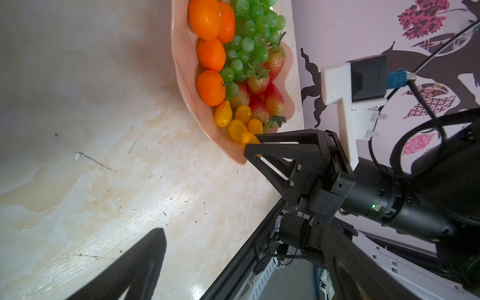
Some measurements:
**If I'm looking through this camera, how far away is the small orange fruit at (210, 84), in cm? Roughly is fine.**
21 cm

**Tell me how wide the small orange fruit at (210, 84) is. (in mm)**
35 mm

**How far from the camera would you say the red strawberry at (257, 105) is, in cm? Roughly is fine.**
28 cm

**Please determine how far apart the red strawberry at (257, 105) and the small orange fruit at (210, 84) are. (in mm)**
95 mm

